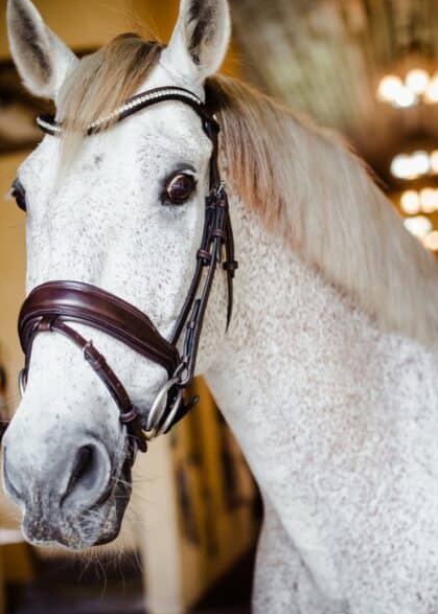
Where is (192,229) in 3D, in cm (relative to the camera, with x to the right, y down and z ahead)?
(-4, -12, 111)

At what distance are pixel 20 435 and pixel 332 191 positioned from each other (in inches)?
30.3

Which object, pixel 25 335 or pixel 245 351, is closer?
pixel 25 335

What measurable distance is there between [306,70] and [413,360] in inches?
202

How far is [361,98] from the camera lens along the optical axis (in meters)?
6.73

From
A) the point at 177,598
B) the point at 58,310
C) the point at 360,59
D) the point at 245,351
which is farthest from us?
the point at 360,59

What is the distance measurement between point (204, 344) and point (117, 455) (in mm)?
256

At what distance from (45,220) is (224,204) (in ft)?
0.97

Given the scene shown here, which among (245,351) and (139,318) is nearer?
(139,318)

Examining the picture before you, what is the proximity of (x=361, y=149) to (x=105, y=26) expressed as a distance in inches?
227

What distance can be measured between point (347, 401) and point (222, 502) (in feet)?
15.8

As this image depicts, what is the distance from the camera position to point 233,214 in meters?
1.25

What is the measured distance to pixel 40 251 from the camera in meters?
1.04

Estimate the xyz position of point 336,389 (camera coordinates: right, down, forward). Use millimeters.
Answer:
(224, 158, 1313)

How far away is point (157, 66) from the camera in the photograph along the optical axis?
1192mm

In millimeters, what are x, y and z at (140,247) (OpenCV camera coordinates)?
(-117, -89, 1036)

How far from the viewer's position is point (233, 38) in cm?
500

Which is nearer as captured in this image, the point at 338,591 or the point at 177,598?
the point at 338,591

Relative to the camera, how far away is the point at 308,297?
4.38ft

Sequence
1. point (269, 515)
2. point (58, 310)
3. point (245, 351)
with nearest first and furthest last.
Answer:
1. point (58, 310)
2. point (245, 351)
3. point (269, 515)

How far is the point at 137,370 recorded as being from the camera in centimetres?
102

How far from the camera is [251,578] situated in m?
5.15

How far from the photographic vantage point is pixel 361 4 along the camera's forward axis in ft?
15.8
